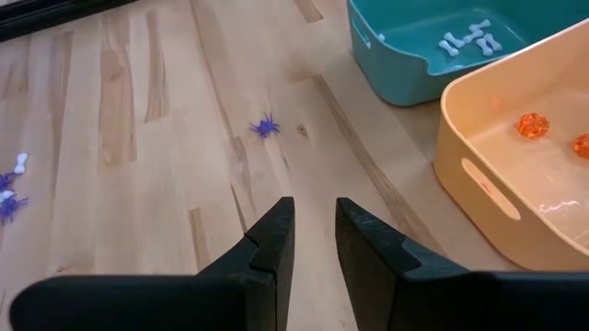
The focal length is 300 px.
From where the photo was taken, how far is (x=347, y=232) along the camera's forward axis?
0.090m

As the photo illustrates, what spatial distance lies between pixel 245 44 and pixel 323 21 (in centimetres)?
10.8

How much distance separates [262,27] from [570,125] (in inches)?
14.00

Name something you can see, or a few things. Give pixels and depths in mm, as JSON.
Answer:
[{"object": "purple spider", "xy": [267, 126], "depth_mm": 314}]

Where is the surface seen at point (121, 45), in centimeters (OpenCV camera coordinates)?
(-24.5, -17.1, 42.7)

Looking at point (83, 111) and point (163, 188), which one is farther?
point (83, 111)

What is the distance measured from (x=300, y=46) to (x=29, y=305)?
1.248ft

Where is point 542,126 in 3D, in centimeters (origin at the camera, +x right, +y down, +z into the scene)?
(22.0, -3.3, 26.0)

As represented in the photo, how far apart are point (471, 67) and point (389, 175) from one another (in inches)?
4.52

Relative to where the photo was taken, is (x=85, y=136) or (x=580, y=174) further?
(x=85, y=136)

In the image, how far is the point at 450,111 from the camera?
0.219 meters

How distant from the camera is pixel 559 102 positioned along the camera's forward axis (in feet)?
0.904

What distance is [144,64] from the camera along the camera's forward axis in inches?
15.57

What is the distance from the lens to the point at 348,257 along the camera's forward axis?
0.295ft

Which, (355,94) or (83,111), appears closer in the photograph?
(355,94)

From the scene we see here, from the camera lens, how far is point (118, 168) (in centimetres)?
30.9

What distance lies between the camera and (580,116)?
0.266 meters

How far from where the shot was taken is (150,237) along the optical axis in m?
0.264
